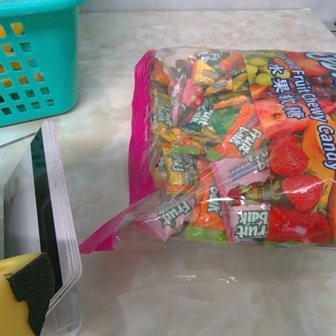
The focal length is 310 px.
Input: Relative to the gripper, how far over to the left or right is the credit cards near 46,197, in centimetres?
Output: left: 6 centimetres
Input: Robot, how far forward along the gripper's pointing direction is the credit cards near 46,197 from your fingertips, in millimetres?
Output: about 38 millimetres
